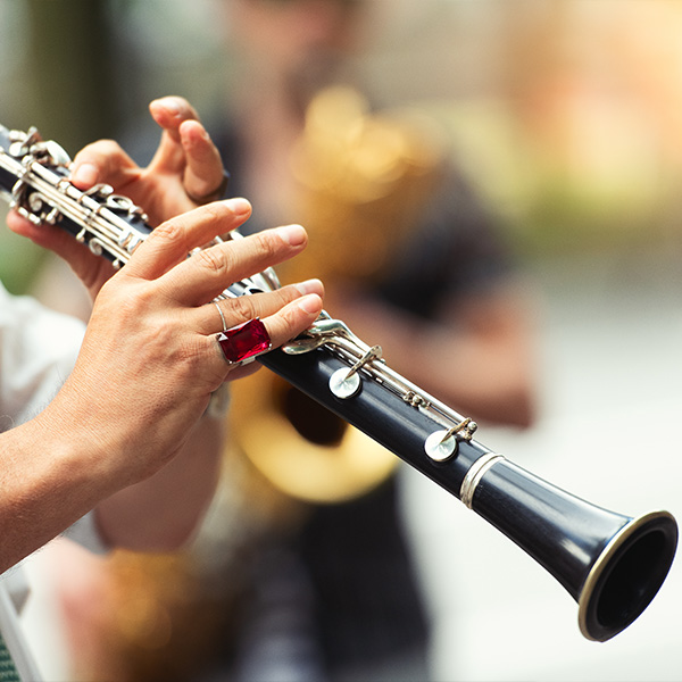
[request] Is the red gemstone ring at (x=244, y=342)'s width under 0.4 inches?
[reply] No
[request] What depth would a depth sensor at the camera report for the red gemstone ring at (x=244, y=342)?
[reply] Roughly 20 inches
